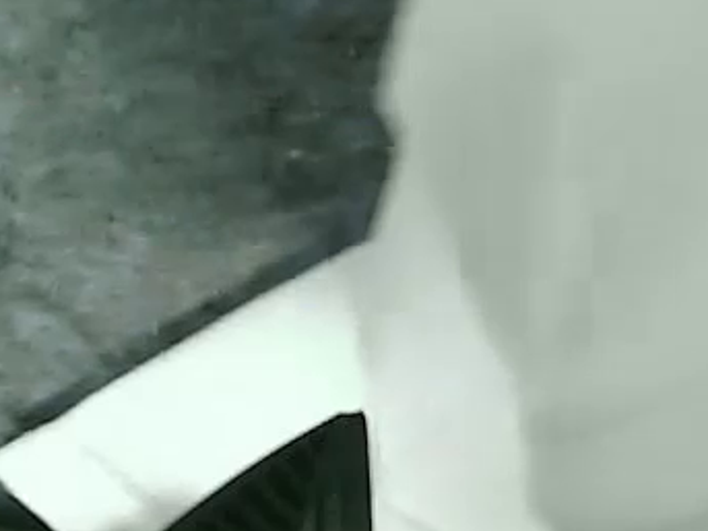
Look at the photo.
- Less than 110 mm from the camera: is that where point [52, 67] is? Yes or no?
= No
- What's the range from the camera to point [391, 147] in millimetres?
= 149
- Point [174, 498]: more than 80 mm from the lens or not? Yes or no?
= Yes
- What's the 3D distance point [11, 366] to point [52, 67] in millimetres?
= 53
- What's the range from the camera to point [93, 284] in millimetres?
= 161
- Work out how far point [11, 366] is from the camera's viewpoint. [millimetres]
= 167
- How far is point [232, 236] to point [174, 498] in millimetres?
= 52
